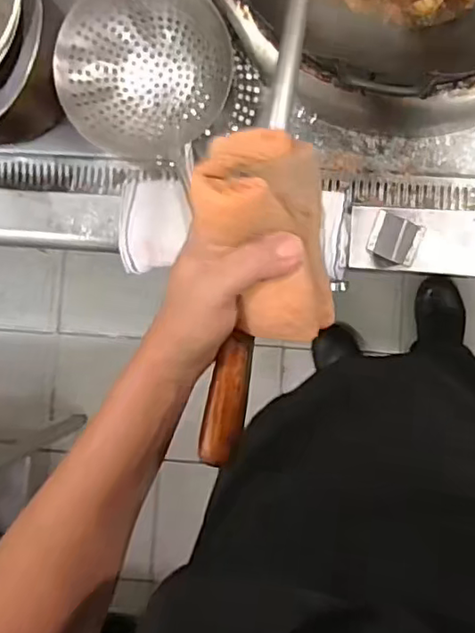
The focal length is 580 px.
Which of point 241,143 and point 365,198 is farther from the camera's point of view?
point 365,198

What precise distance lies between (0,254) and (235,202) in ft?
4.61

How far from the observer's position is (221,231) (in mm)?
332

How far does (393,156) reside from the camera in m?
0.75

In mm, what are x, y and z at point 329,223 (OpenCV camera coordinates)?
(114, -116, 702)

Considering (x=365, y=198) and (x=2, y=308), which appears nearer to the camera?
(x=365, y=198)

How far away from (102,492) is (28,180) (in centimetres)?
59.2

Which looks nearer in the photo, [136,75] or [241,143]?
[241,143]

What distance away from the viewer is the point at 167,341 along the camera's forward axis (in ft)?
1.26

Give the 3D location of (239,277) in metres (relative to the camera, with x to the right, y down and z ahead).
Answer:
(0.002, -0.024, 0.344)

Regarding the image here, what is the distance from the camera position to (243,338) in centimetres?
40.1

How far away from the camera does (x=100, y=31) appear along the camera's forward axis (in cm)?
75.4

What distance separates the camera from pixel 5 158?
2.790ft

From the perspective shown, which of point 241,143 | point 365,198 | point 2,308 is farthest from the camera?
point 2,308

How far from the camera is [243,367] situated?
40.5cm

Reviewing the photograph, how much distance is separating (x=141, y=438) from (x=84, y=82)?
1.822 feet

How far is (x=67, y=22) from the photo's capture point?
74.2cm

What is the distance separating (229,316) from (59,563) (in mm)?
183

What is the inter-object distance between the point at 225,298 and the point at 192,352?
0.05 meters

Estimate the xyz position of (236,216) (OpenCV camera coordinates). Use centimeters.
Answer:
(0.0, -5.6, 32.0)

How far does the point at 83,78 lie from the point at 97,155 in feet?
0.37

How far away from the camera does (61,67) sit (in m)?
0.76

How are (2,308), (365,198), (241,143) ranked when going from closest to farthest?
(241,143)
(365,198)
(2,308)
